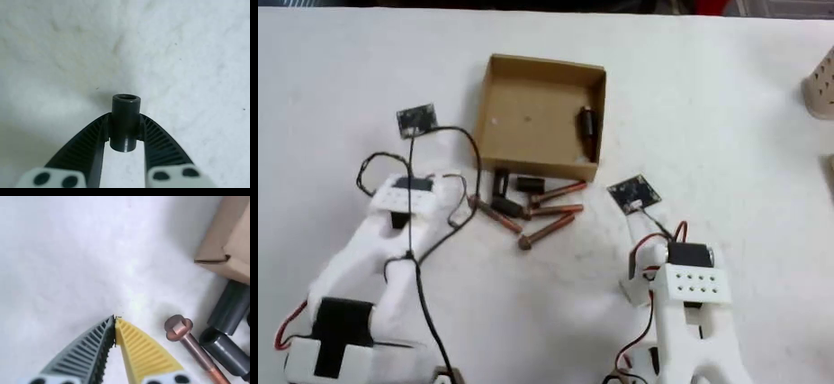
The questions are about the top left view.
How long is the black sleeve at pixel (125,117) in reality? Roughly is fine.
4 centimeters
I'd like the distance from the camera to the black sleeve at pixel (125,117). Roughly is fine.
12 centimeters
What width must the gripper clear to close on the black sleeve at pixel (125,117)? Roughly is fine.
2 centimeters
